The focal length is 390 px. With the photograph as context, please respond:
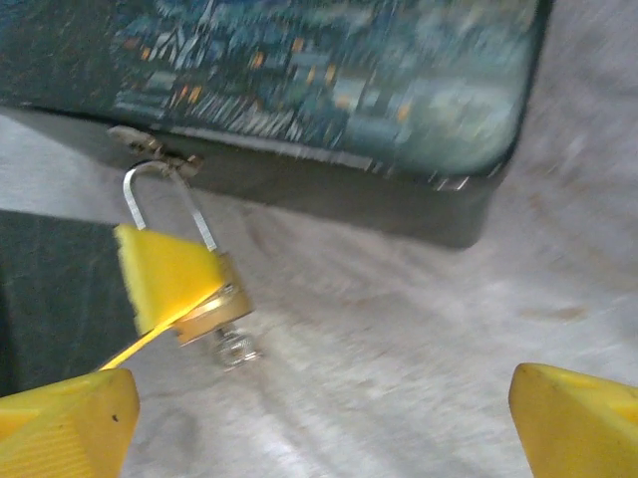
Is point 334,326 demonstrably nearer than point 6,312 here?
No

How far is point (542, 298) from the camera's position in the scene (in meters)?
0.154

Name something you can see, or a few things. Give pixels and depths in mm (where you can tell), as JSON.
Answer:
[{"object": "small silvery key", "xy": [237, 349]}, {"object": "brass padlock", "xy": [211, 313], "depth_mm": 144}]

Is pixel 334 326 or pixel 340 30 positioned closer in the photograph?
pixel 340 30

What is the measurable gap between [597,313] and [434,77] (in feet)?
0.377

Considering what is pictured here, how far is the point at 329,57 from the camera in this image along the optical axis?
11.1 centimetres

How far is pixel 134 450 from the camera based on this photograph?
196 mm

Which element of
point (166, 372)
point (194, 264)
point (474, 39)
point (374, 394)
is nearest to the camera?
point (474, 39)

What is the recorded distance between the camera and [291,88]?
11.2 cm

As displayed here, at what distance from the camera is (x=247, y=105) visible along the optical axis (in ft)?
0.381

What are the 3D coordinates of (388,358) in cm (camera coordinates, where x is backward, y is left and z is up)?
(-16.8, -2.9, -5.2)

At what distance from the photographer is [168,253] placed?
0.130 meters

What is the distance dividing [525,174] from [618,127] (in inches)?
1.58

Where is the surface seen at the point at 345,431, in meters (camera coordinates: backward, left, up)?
(-0.166, -0.011, -0.083)

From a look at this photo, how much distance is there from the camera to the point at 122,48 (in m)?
0.142

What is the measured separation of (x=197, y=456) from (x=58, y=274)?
120 millimetres

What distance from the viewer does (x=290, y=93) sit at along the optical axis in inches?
4.41

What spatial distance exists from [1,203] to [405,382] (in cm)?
30.1
